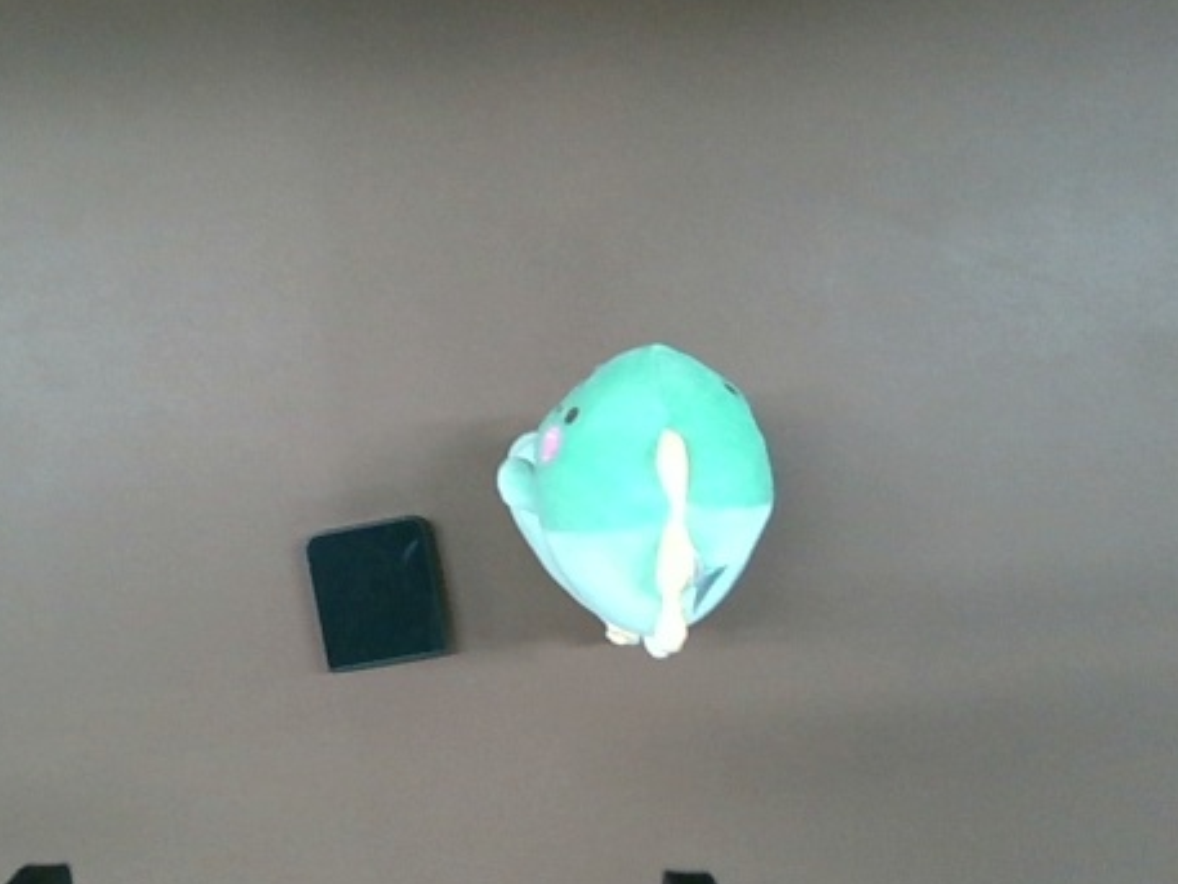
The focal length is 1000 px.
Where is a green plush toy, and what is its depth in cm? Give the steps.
Pixel: (637, 490)
Endpoints: (567, 398), (733, 578)
Apparent size = √((733 - 567)² + (578 - 398)²) = 245 px
Physical size ≈ 10.5 cm
Distance = focal length · physical size / apparent size = 1000 · 10.5 / 245 = 42.9 cm
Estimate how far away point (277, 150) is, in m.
0.58
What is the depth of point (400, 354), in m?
0.59
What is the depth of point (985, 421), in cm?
57.3
